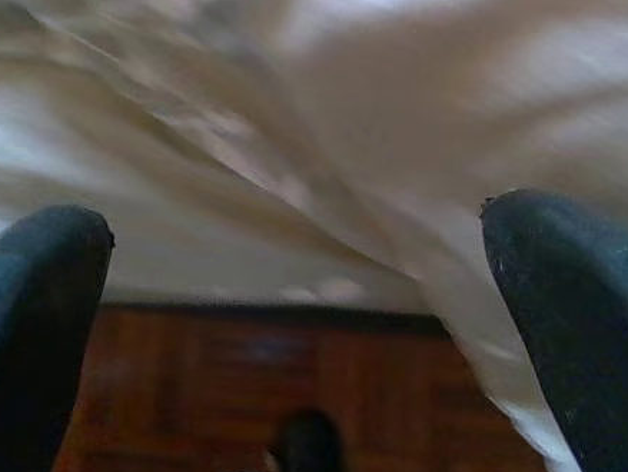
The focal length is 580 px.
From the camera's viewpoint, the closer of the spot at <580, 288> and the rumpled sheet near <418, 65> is the spot at <580, 288>.
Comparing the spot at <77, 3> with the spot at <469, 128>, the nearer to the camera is the spot at <469, 128>.
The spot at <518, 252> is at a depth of 9.2 cm.
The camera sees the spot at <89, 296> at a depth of 9.4 cm.
